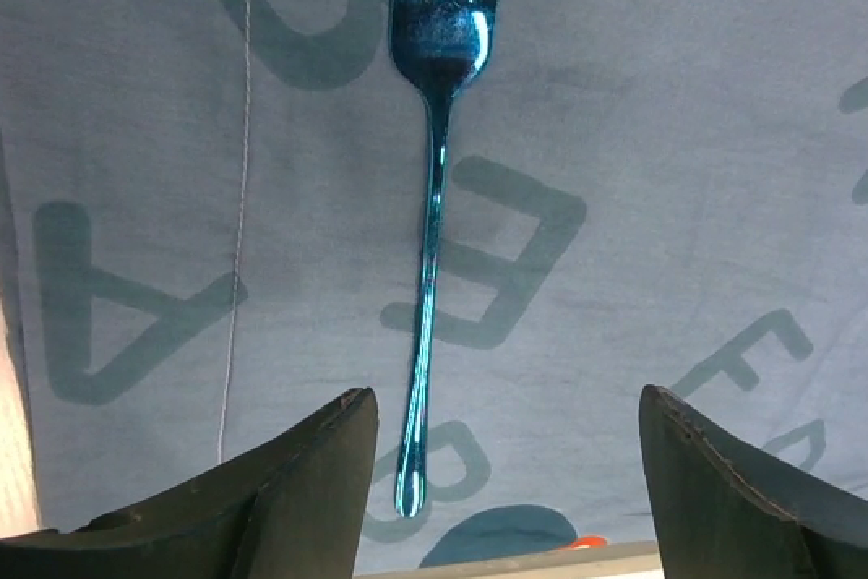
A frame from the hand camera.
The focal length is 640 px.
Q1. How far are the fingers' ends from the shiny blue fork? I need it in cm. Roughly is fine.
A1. ~9 cm

